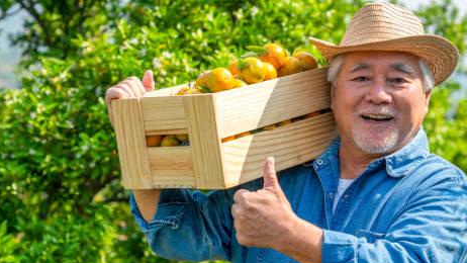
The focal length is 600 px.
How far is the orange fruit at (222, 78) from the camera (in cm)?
201.8
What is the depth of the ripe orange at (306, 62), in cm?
234.8
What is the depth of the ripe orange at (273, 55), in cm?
226.6
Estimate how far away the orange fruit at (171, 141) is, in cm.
197.6
